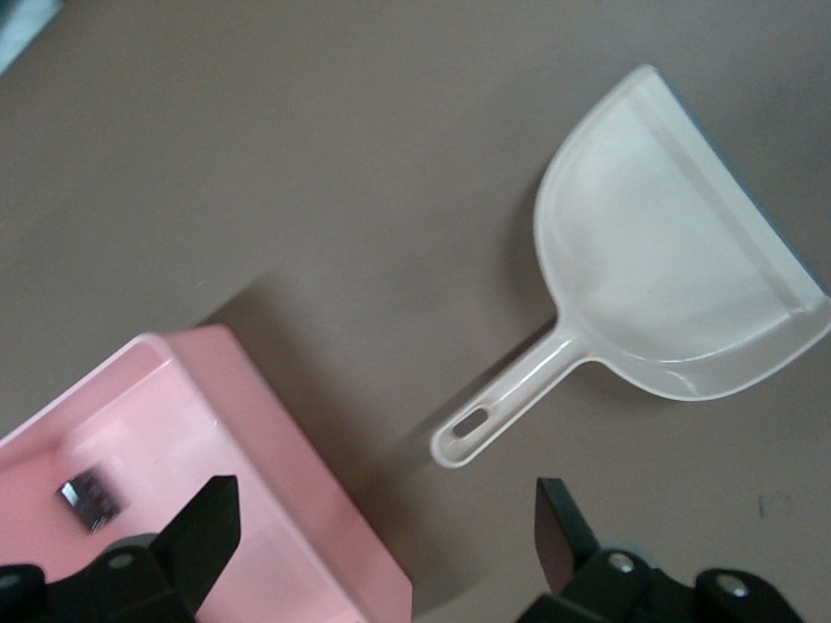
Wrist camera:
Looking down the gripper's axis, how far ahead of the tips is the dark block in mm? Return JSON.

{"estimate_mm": 288}

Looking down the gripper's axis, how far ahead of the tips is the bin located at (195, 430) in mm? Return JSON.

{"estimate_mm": 283}

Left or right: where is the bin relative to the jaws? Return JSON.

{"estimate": "left"}

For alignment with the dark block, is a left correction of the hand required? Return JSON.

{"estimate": true}

